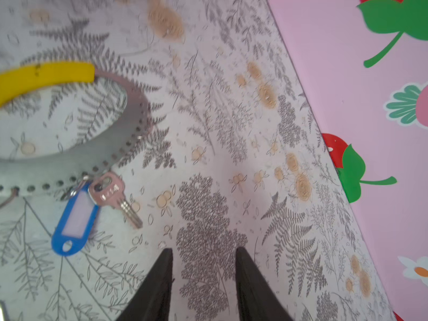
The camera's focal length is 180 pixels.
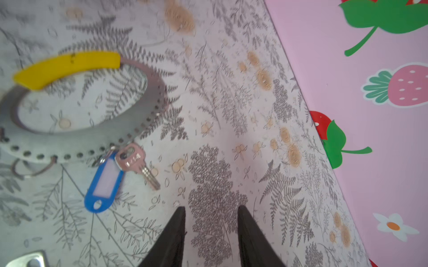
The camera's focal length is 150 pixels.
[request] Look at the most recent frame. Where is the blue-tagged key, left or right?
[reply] Left
